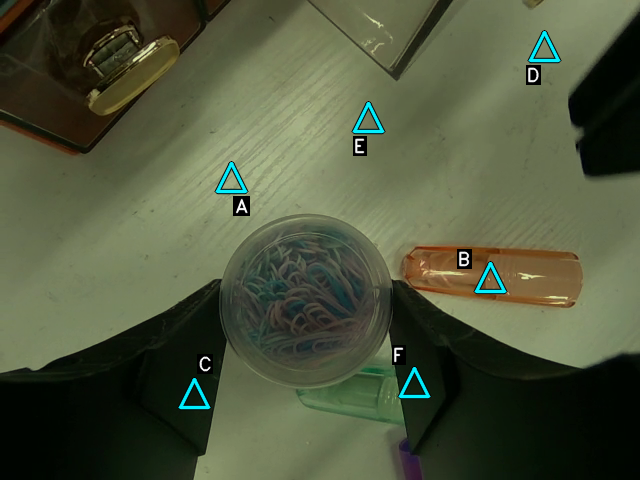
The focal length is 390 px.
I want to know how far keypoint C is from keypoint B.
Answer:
Approx. 13.6 cm
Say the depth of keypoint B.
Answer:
Approx. 17.9 cm
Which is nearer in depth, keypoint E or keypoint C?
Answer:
Keypoint C
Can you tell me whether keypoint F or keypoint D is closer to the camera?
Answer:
Keypoint F
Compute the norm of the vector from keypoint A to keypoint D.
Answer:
Approx. 16.9 cm
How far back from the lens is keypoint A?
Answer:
Approx. 18.1 cm
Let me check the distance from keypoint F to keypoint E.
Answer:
Approx. 12.7 cm
